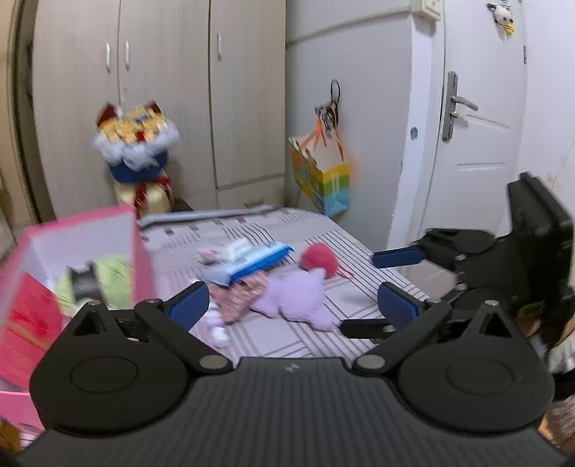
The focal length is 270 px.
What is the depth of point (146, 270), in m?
0.331
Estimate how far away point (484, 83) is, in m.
0.689
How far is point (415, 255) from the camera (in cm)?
24.2
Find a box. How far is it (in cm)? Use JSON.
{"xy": [120, 234], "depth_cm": 34.9}
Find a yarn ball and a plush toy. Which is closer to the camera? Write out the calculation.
Yarn ball: at (318, 255), depth ~ 40.4 cm
Plush toy: at (294, 294), depth ~ 33.3 cm
Compare the depths: 33.3 < 40.4
Closer: plush toy
